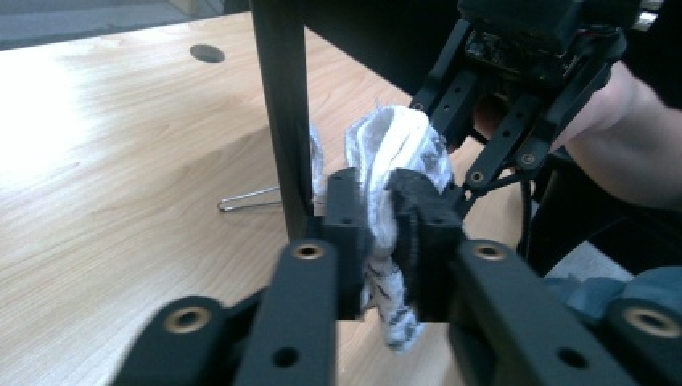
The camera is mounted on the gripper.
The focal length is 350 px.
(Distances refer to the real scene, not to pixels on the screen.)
pixel (150, 131) to pixel (406, 98) dist: 42.8 cm
farther object (pixel (428, 304) | pixel (100, 76)): Pixel (100, 76)
distance from pixel (32, 251) to pixel (81, 176): 8.1 cm
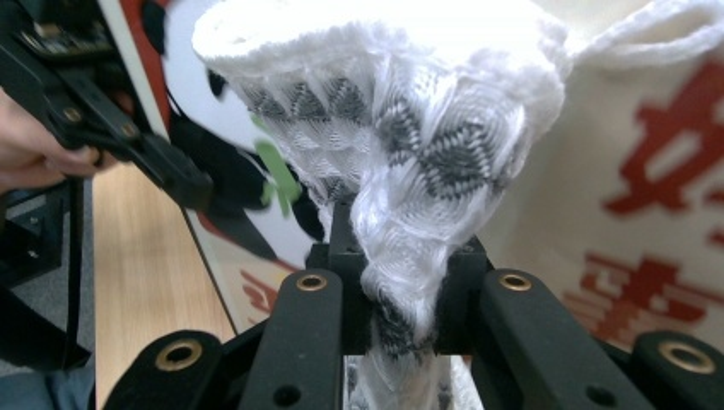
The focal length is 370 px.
pixel (128, 169) to pixel (588, 325) dist: 51.4 cm
farther object (pixel (243, 369) | pixel (588, 325)): Pixel (588, 325)
distance from pixel (159, 292) to pixel (443, 40): 39.5 cm
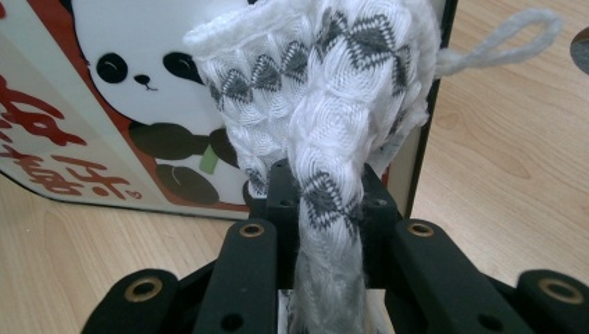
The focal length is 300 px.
pixel (352, 274) to pixel (431, 27) dist: 6.1 cm
farther object (pixel (431, 27) | pixel (285, 109)): Pixel (285, 109)
distance from pixel (479, 107) to pixel (366, 248): 17.4 cm
